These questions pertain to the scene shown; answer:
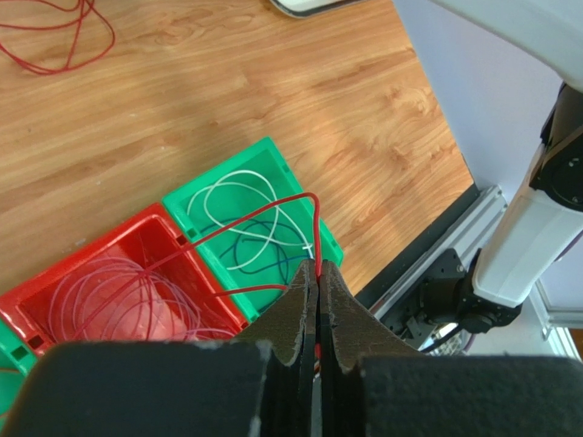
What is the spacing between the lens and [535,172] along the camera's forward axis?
26.6cm

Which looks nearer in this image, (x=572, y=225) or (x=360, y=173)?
(x=572, y=225)

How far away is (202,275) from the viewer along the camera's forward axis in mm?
320

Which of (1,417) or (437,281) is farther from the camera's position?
(437,281)

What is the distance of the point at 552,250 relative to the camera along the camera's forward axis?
0.33 meters

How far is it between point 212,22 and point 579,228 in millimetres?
422

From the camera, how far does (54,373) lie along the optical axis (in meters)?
0.03

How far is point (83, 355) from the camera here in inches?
1.33

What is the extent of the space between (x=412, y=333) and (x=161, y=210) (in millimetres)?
375

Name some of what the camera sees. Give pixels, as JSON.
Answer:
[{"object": "thin red cable", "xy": [316, 227]}]

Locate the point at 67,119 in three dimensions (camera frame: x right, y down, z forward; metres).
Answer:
(-0.195, -0.086, 0.359)

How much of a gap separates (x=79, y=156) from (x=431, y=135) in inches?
20.22

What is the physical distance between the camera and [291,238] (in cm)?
45.4

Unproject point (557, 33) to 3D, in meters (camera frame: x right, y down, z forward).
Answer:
(0.142, -0.099, 0.200)

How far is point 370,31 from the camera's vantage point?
0.60m

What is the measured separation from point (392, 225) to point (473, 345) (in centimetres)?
25.1

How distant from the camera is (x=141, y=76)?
0.40 m

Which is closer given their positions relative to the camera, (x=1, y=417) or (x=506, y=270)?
(x=1, y=417)
